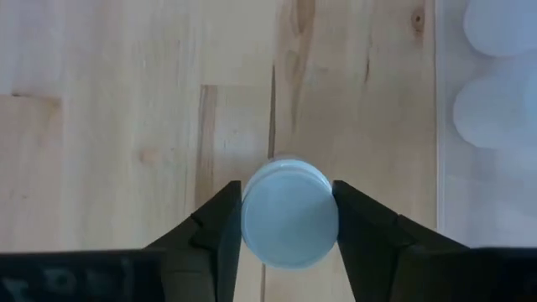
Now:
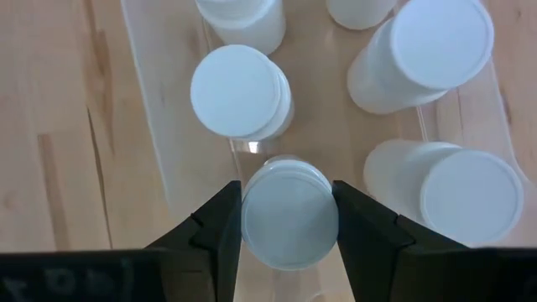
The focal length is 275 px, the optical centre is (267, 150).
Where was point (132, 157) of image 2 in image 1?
[316, 133]
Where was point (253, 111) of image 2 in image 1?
out of view
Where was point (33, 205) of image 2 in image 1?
[177, 164]
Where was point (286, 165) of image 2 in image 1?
moved
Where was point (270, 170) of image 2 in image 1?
moved
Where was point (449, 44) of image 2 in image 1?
out of view
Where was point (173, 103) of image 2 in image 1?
[379, 84]
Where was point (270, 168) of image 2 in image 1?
moved
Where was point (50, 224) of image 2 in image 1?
[195, 191]
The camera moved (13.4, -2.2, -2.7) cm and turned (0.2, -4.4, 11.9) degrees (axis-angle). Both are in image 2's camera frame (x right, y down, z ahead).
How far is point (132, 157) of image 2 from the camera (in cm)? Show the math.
Same point in image 1: (316, 133)
Lens distortion: small
Without the rotation = (316, 133) rotated by (-0.2, 4.4, -11.9) degrees = (333, 122)
Disparity in x = 333 - 132 = 201 px
Pixels from centre = 333 - 267 = 66 px
Depth = (focal length * move right - pixels from centre * move ahead) / disparity = (275 * 13.4 - 66 * (-2.7)) / 201 = (3685 - (-178.2)) / 201 = 3863.2 / 201 = 19.2 cm
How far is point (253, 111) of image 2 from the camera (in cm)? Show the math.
Same point in image 1: out of view, so can't triangulate
Depth ~ 10.5 cm
